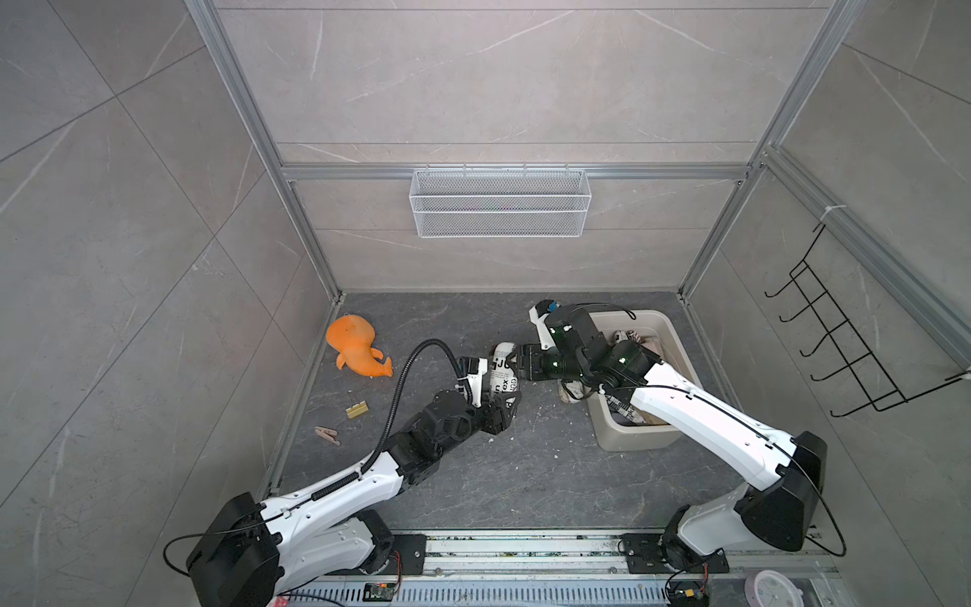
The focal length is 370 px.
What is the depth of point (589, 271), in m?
1.232
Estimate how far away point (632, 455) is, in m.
0.888
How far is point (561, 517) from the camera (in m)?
0.802
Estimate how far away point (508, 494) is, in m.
0.830
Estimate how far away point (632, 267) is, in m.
1.189
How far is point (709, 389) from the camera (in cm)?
100.8
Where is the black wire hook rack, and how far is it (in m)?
(822, 298), 0.736 m
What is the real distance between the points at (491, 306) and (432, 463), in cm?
67.2
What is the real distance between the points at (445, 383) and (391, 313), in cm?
32.1
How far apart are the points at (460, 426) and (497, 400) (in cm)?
9.7
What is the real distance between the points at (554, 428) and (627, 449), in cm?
18.2
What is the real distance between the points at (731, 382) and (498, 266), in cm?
77.2
